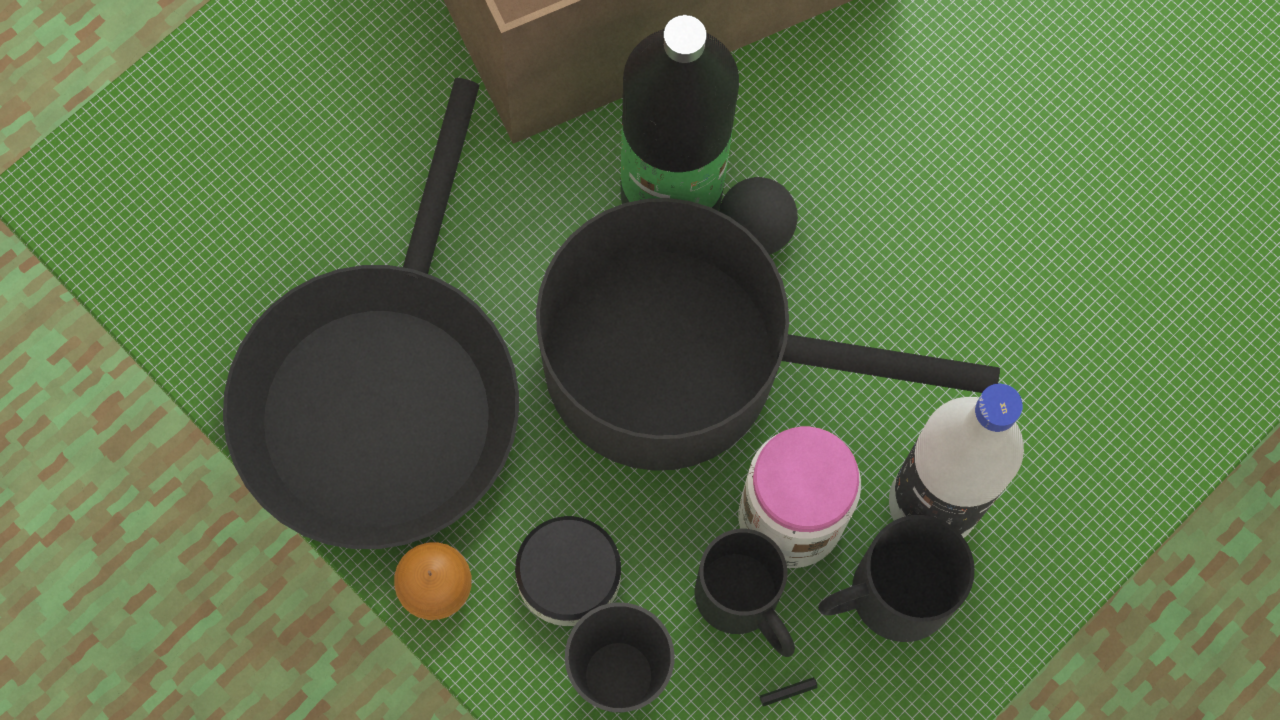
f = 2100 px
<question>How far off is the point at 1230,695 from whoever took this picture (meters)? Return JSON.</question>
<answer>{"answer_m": 2.6}</answer>
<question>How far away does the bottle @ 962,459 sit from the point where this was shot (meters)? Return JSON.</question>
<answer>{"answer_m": 1.5}</answer>
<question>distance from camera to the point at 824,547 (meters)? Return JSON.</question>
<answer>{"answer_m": 1.7}</answer>
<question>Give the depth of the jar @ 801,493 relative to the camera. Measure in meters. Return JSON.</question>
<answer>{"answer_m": 1.6}</answer>
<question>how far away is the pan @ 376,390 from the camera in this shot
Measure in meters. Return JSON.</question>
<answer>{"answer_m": 1.8}</answer>
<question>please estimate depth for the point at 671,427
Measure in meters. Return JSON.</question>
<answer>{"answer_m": 1.7}</answer>
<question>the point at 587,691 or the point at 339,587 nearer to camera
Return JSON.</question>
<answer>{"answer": "point at 587,691"}</answer>
